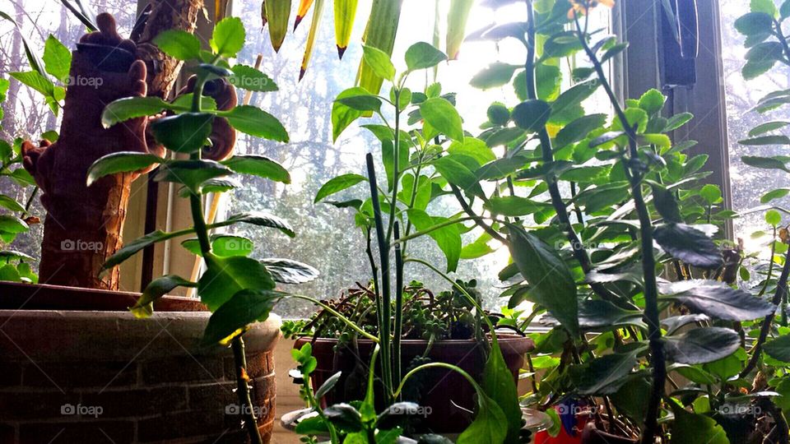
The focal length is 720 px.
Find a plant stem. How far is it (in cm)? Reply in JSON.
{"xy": [385, 277], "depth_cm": 53.9}
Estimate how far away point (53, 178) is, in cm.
74.8
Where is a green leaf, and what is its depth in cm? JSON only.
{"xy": [716, 299], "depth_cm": 43.0}
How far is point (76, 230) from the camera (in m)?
0.744
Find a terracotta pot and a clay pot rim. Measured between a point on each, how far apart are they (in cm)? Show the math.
Terracotta pot: pixel (433, 382), depth ≈ 64.3 cm
Clay pot rim: pixel (502, 339), depth ≈ 67.8 cm
Offset in the image plane ≈ 7.5 cm
Depth offset = 67.8 − 64.3 = 3.5 cm
Distance = √(offset in the image plane² + depth offset²) = √(7.5² + 3.5²) = 8.3 cm
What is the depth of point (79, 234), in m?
0.743
